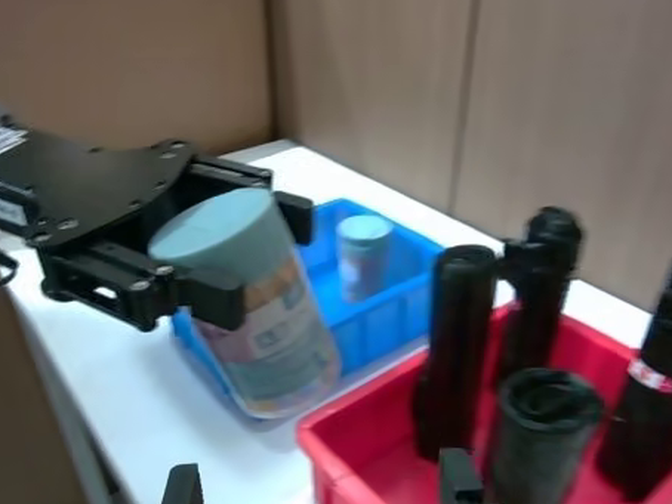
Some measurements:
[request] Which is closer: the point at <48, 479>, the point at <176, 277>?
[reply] The point at <176, 277>
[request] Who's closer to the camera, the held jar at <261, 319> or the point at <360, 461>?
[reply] The held jar at <261, 319>
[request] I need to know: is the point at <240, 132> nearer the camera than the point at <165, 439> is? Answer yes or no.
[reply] No
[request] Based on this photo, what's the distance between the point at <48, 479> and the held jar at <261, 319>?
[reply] 94.4cm
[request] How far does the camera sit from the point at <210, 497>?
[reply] 39.2cm
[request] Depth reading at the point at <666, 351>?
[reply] 35.8cm
